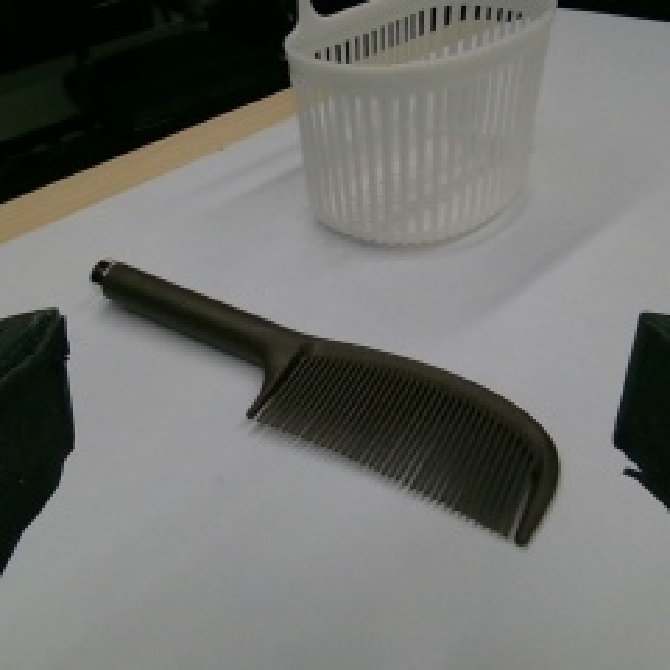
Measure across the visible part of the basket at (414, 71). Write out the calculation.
Actual span ≈ 11.2 cm
Edge pixels: (300, 121), (531, 121)
Span in the image = 531 - 300 = 231 px
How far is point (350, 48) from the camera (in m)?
0.312
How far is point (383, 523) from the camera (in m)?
0.192
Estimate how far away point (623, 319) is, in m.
0.253
